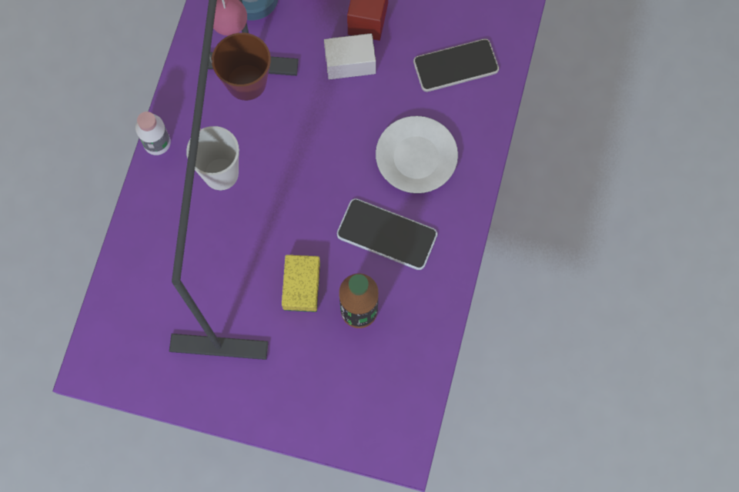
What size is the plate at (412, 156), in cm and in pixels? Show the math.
Real size ≈ 13.8 cm
Edges: (381, 172), (452, 136)
Size in pixels = √((452 − 381)² + (172 − 136)²) = 80 px
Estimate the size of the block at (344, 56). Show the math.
Real size ≈ 8.5 cm
Edges: (325, 59), (374, 53)
Size in pixels = √((374 − 325)² + (59 − 53)²) = 49 px
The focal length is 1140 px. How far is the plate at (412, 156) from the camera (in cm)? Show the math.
Depth = focal length × real size ÷ size in pixels = 1140 × 13.8 ÷ 80 = 196.7 cm
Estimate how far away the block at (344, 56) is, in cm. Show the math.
Depth = focal length × real size ÷ size in pixels = 1140 × 8.5 ÷ 49 = 197.8 cm
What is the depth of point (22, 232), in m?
2.76
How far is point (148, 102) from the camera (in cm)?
285.5
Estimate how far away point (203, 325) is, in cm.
169.4
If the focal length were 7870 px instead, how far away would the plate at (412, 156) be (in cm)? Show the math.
Depth = focal length × real size ÷ size in pixels = 7870 × 13.8 ÷ 80 = 1357.6 cm
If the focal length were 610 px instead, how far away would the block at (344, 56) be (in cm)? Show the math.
Depth = focal length × real size ÷ size in pixels = 610 × 8.5 ÷ 49 = 105.8 cm
